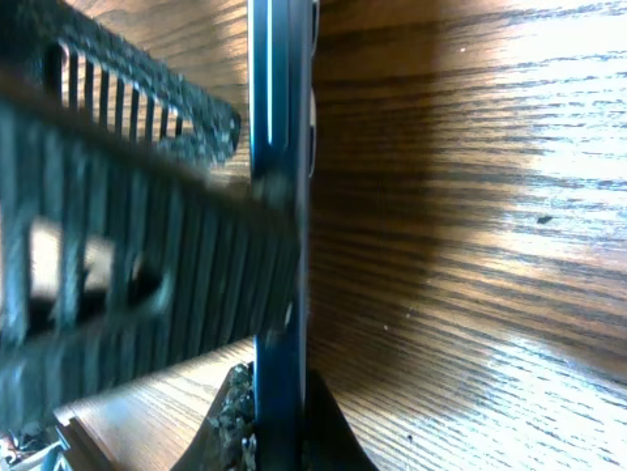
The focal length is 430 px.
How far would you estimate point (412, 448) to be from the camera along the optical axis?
0.126m

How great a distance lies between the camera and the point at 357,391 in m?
0.135

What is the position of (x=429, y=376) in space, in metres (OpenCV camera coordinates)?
(0.031, 0.038, 0.115)

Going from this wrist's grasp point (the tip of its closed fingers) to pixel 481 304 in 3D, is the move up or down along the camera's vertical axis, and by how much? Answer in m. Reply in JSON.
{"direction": "up", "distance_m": 0.019}

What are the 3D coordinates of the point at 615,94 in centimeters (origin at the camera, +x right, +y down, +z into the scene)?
(5.1, -2.4, 7.4)

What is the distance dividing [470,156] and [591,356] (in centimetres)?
4.7

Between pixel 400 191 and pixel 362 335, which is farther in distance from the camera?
pixel 362 335

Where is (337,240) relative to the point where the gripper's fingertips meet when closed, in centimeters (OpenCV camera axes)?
(1.2, -3.3, 2.9)

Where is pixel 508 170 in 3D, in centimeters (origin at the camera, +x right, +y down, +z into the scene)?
(4.0, -1.3, 8.9)

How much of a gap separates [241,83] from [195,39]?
0.028 metres

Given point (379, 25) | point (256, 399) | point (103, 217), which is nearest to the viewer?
point (103, 217)

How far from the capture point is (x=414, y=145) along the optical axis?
101 mm

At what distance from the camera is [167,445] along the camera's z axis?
0.266m

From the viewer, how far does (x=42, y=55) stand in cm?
11.6

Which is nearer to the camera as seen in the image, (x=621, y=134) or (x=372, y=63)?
(x=621, y=134)

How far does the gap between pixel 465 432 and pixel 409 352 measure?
0.024 metres

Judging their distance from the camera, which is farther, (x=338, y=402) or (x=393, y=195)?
(x=338, y=402)

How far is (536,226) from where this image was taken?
88 millimetres

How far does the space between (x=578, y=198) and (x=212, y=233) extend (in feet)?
0.235

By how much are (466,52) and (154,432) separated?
0.286 meters

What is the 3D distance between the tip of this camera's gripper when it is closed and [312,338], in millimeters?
48

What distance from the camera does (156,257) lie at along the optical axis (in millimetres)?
42

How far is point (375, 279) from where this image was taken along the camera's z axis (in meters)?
0.119

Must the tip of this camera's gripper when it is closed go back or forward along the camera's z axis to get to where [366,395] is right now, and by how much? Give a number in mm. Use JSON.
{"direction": "forward", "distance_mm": 38}

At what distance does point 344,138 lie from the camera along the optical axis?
113 millimetres

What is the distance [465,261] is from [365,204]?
30 millimetres

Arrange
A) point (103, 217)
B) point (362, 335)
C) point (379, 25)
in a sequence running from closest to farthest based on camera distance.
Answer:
point (103, 217) → point (379, 25) → point (362, 335)
